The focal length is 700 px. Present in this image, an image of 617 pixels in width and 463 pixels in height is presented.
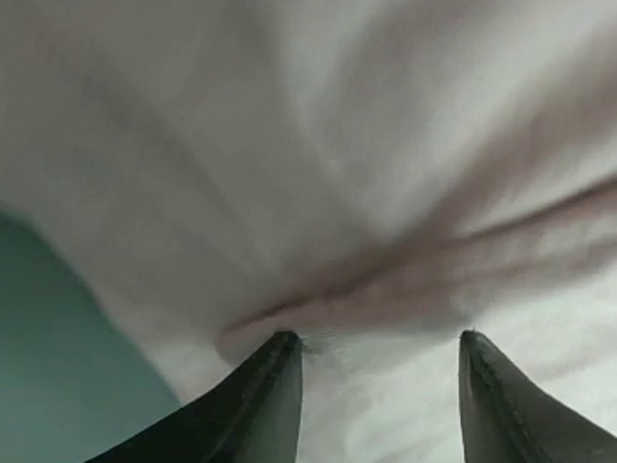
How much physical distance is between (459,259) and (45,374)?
9.8 cm

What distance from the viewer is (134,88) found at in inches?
4.33

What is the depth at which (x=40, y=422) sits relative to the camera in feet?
0.580

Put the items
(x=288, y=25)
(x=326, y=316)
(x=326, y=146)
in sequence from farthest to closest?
(x=326, y=316)
(x=326, y=146)
(x=288, y=25)

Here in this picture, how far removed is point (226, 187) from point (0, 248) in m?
0.044

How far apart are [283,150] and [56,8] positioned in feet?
0.144

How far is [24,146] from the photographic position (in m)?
0.112

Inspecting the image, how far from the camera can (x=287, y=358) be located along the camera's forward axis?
0.127 m

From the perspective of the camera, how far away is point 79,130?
4.47 inches

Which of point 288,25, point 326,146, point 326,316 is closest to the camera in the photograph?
point 288,25

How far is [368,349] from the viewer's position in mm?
163

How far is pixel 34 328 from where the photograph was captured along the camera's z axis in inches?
6.01

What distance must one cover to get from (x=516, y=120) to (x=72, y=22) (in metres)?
0.076

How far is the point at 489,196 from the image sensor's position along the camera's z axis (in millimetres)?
136

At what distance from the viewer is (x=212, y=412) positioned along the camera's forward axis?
99 millimetres

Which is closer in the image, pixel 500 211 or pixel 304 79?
pixel 304 79

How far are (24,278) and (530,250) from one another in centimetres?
10.2

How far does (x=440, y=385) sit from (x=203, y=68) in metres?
0.110

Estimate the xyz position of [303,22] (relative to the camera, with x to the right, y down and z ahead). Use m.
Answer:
(-0.001, -0.031, 0.106)

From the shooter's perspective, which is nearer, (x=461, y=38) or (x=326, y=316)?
(x=461, y=38)

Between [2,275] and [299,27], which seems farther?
[2,275]

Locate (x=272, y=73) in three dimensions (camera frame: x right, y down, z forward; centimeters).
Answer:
(-0.5, -2.5, 11.3)

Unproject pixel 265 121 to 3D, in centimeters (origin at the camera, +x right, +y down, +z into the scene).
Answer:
(-0.7, -1.9, 12.1)
